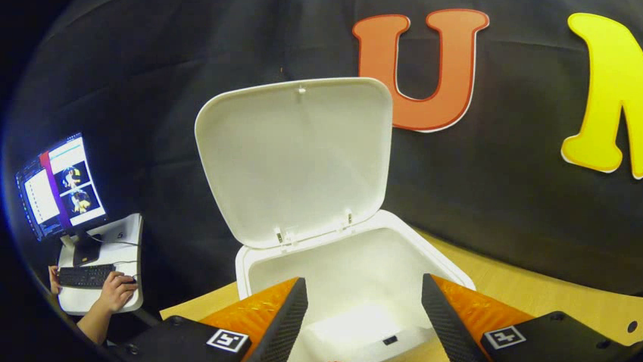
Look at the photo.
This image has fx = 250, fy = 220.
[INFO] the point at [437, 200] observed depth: 49.8 centimetres
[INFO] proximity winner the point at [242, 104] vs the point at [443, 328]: the point at [443, 328]
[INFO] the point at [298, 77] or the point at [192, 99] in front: the point at [192, 99]
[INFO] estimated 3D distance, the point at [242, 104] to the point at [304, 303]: 17.6 centimetres
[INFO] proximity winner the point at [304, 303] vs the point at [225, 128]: the point at [304, 303]
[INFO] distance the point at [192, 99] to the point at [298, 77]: 34.6 centimetres
